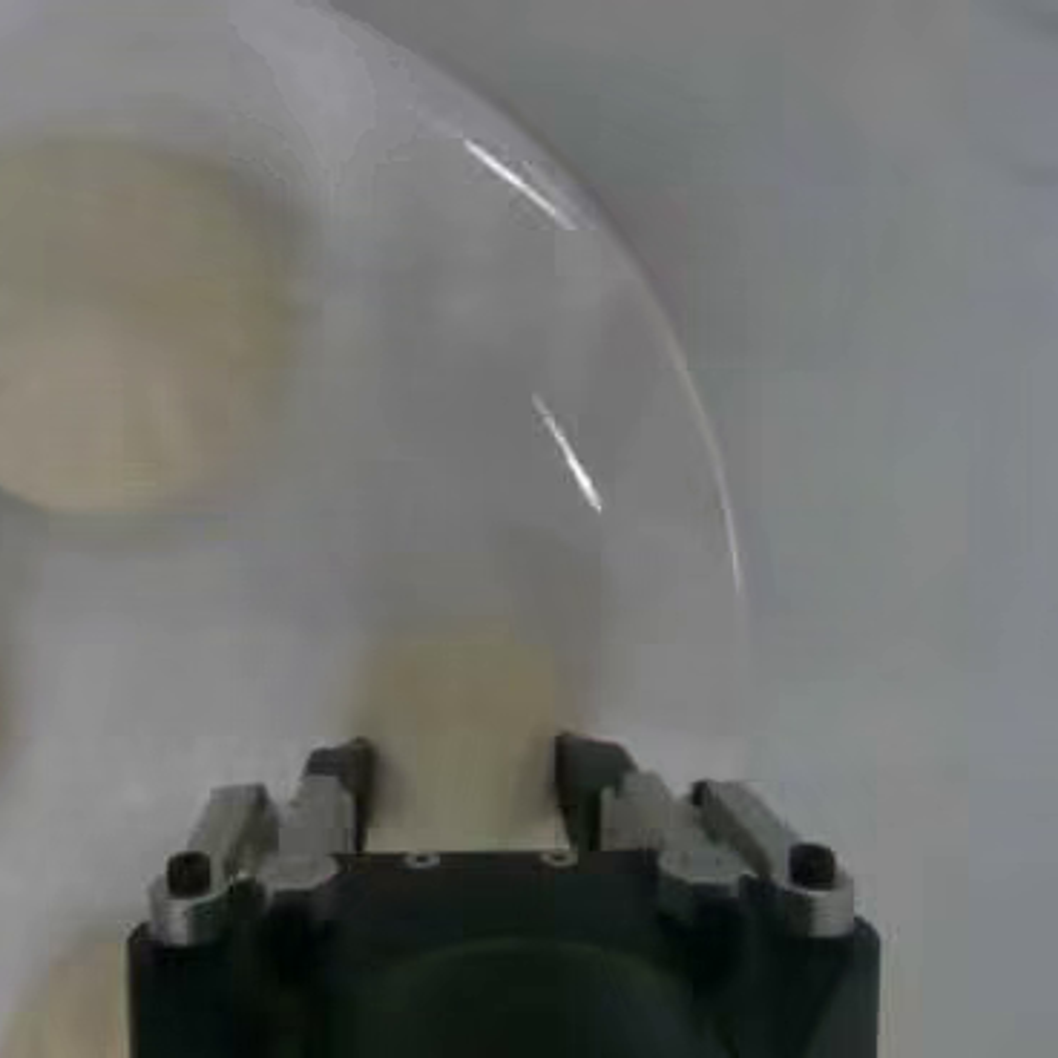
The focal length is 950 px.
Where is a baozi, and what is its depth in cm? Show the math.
Position in the image: (87, 323)
Edge pixels: (93, 139), (93, 513)
Size in pixels = 513 − 139 = 374 px
Real size ≈ 8.4 cm
Depth = focal length × real size / size in pixels = 950 × 8.4 / 374 = 21.3 cm
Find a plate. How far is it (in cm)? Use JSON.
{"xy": [648, 432], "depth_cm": 24.1}
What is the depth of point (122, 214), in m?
0.215
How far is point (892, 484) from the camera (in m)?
0.294
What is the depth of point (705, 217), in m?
0.269
